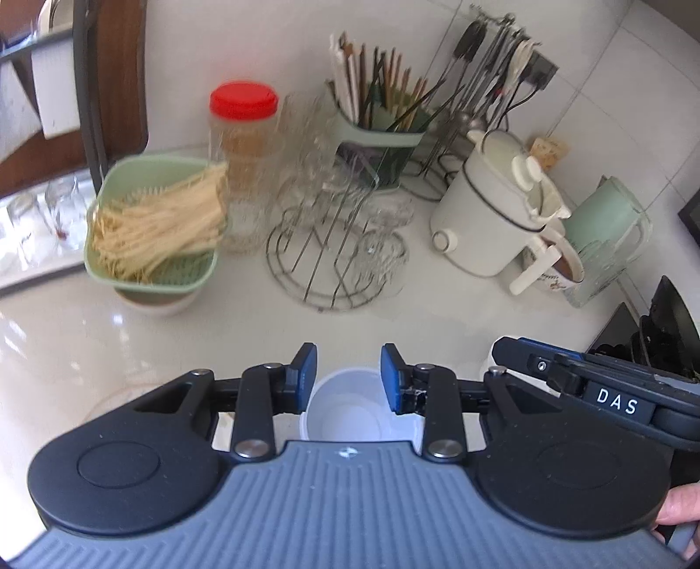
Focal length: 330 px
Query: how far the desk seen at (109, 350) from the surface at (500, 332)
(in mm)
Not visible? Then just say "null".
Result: Around 537 millimetres.
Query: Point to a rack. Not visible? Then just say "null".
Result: (332, 267)
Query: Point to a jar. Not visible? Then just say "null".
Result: (245, 175)
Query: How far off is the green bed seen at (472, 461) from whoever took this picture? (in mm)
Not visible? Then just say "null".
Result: null
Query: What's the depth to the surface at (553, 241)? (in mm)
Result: Around 618 millimetres.
